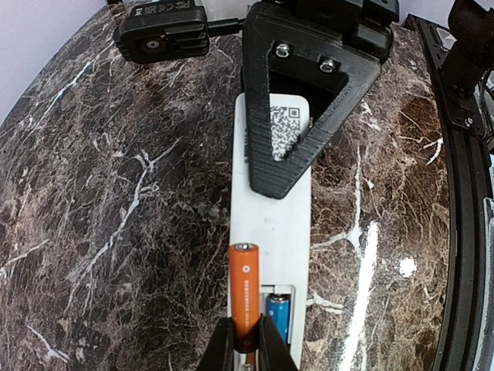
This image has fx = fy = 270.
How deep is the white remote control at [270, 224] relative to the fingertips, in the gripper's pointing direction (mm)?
About 32 millimeters
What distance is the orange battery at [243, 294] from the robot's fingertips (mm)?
About 22 millimeters
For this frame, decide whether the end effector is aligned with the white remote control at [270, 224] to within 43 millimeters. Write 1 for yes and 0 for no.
1
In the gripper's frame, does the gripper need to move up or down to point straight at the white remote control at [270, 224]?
Up
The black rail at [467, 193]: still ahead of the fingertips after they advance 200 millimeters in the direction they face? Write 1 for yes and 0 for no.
0
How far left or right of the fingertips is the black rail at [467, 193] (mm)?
Right: 260 millimeters
